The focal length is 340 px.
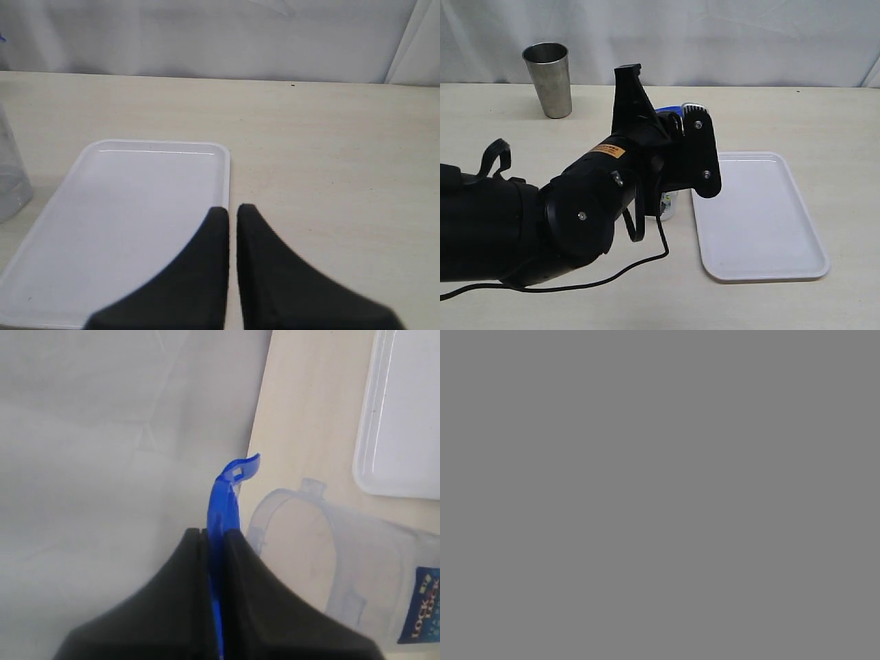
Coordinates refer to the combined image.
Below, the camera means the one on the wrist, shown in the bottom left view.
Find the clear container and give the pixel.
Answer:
(323, 557)

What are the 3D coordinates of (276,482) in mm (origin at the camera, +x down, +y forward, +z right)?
(4, 494, 84)

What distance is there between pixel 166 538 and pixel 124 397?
0.231 metres

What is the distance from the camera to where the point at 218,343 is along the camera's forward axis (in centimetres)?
57.6

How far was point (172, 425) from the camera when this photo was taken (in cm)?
55.0

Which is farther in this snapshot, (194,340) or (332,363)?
(194,340)

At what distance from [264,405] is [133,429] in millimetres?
220

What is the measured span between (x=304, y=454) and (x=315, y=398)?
76 millimetres

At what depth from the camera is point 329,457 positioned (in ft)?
1.313

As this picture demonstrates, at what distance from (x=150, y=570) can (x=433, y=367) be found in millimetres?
453

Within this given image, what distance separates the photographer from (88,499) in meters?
0.505

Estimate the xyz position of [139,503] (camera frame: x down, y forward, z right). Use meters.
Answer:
(0.038, 0.533, -0.124)

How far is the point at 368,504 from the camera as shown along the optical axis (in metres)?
0.334

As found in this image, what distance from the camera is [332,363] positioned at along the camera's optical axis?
43.2 centimetres

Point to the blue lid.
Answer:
(224, 496)

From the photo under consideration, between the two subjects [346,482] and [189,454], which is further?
[189,454]

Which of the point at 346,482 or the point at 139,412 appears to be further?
the point at 139,412

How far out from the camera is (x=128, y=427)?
1.723ft

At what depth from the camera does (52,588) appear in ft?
1.603
